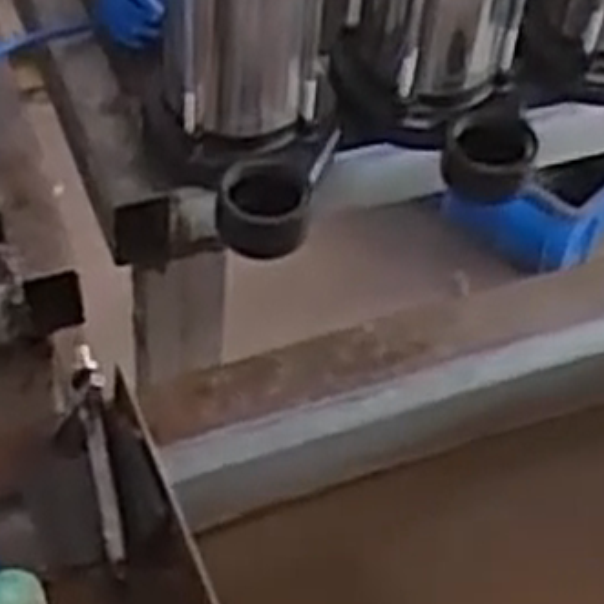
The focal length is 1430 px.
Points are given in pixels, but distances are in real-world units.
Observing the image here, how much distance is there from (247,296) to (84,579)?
1234 millimetres

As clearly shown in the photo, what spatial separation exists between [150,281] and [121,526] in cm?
28.3

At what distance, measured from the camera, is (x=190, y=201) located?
2.944 ft

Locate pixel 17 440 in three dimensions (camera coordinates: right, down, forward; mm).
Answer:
(-150, 73, 760)

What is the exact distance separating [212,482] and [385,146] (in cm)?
25.9

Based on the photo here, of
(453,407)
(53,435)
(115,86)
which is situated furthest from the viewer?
(115,86)

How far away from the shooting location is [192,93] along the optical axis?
835mm

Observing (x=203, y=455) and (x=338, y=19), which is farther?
(x=338, y=19)

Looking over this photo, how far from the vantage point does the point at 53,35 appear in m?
0.976

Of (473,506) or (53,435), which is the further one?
(473,506)

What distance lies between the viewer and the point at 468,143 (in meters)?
0.890

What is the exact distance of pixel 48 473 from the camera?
75.0 cm

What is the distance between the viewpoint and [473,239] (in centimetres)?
190.0

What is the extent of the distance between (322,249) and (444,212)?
16.9 centimetres

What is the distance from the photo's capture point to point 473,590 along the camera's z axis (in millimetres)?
982

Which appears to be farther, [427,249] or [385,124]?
[427,249]

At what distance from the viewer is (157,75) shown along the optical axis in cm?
91.3

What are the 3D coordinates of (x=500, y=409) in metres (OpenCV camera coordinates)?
(0.119, 0.064, 0.873)

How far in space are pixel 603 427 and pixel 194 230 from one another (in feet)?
1.006

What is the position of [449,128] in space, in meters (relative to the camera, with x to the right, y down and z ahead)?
(0.092, -0.108, 0.887)

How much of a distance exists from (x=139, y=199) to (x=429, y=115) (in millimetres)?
191

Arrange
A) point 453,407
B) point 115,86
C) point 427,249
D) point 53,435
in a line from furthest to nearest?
point 427,249
point 115,86
point 453,407
point 53,435

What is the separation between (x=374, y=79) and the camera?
998 mm
